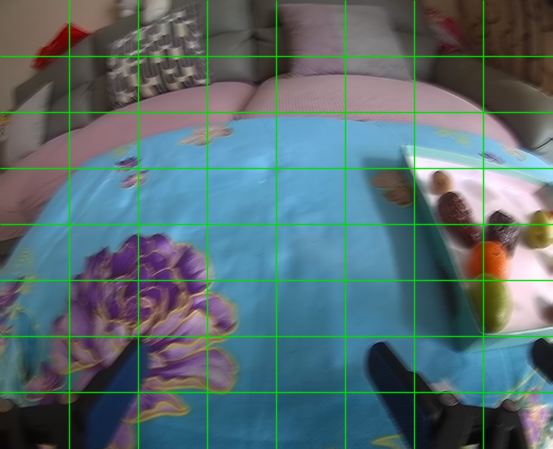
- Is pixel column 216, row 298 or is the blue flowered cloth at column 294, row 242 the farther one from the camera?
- the blue flowered cloth at column 294, row 242
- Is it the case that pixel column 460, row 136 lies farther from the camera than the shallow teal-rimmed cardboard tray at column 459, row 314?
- yes
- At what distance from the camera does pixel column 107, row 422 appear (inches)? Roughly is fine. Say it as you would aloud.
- two inches
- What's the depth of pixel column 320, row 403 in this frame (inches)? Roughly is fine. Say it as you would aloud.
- five inches
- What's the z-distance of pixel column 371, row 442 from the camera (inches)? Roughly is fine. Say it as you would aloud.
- four inches
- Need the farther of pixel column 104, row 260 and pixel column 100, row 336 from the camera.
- pixel column 104, row 260
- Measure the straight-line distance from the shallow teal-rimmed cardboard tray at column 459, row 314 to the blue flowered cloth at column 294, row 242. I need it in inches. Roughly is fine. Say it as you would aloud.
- five inches
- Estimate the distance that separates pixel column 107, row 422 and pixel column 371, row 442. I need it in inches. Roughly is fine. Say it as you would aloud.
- five inches
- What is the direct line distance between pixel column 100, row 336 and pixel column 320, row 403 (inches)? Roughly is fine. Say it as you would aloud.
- six inches
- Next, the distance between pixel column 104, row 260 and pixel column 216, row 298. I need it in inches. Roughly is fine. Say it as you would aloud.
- five inches
